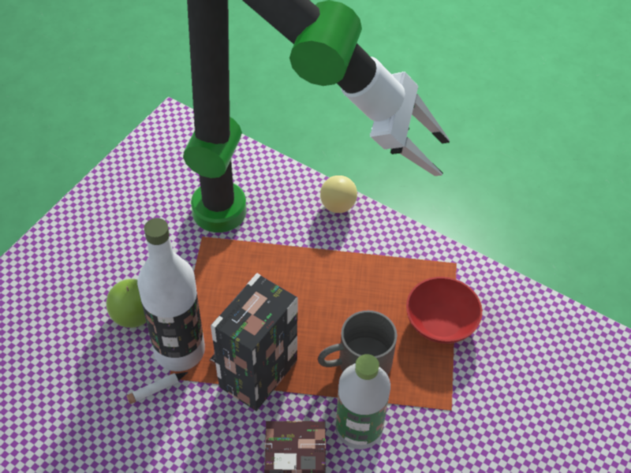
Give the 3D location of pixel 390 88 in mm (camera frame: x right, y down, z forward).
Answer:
(92, -183, 1172)

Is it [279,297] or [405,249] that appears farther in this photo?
[405,249]

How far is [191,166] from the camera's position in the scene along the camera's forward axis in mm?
1435

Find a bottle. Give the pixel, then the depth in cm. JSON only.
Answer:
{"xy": [169, 302], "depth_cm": 124.4}

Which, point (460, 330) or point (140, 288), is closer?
point (140, 288)

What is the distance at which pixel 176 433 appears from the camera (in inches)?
52.57

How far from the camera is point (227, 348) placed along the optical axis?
1.260 metres

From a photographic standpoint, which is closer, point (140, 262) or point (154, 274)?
point (154, 274)

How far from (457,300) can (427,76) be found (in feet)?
5.626

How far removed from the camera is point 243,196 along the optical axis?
155.0 centimetres

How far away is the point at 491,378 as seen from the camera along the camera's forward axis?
55.04 inches

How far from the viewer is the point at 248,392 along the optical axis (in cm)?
132.1

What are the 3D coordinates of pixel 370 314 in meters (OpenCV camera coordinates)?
(0.080, 0.113, 1.375)

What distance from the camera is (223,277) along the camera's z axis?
1493 millimetres

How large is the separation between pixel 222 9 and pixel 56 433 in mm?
631

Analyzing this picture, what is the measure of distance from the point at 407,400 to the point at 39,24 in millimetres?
2294

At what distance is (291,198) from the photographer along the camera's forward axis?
1.594 m

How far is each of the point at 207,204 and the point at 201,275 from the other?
0.117 m
